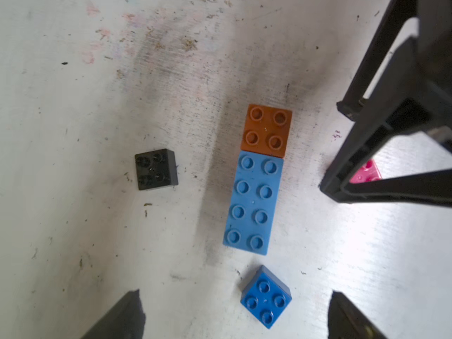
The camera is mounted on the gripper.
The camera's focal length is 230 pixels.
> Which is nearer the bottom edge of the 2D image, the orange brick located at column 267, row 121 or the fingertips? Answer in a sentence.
The fingertips are nearer the bottom of the 2D image than the orange brick located at column 267, row 121.
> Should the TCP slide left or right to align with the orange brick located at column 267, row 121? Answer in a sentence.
To reach the orange brick located at column 267, row 121, the hand has to go right.
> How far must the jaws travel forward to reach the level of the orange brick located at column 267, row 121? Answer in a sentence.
In the gripper's forward direction, the gap from the tips to the orange brick located at column 267, row 121 measures 9.8 centimeters.
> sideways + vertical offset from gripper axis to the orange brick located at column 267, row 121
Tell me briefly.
You'd move 2.3 centimeters right and 4.4 centimeters up.
